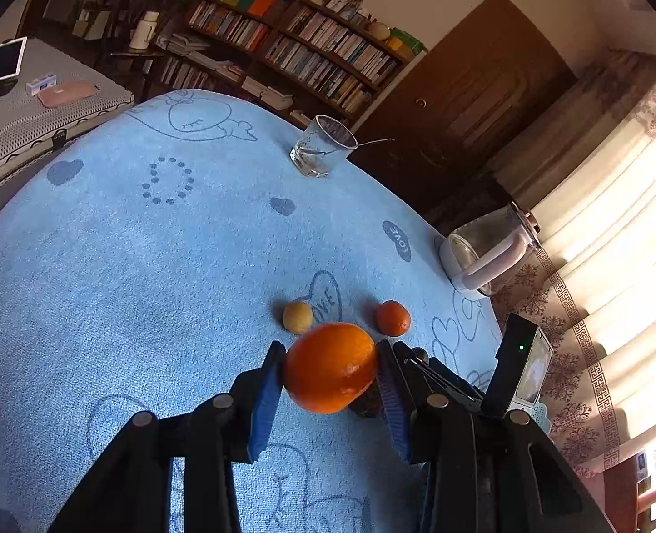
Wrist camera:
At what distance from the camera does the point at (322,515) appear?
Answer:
14.0 centimetres
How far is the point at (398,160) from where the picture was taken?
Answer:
190.8 centimetres
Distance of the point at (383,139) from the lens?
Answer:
184.2 centimetres
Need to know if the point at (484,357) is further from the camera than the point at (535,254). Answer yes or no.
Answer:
no
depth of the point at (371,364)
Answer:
10.5 centimetres
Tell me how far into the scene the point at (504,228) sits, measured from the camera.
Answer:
44.2 centimetres
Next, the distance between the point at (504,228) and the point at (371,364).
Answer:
47.0 centimetres
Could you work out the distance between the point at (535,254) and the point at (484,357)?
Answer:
91.2 centimetres
